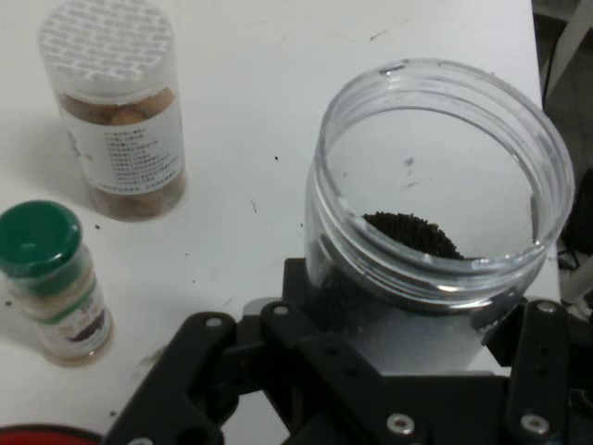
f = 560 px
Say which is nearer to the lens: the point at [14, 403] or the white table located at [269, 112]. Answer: The point at [14, 403].
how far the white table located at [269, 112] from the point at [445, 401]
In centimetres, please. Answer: 34 centimetres.
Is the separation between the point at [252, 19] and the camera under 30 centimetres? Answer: No.
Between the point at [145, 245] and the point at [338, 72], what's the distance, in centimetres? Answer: 22 centimetres.
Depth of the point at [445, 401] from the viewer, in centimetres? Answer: 11 centimetres.
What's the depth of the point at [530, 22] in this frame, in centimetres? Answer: 53 centimetres.
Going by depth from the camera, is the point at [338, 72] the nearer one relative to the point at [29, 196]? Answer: No.
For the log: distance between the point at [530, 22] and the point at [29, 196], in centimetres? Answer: 45 centimetres.
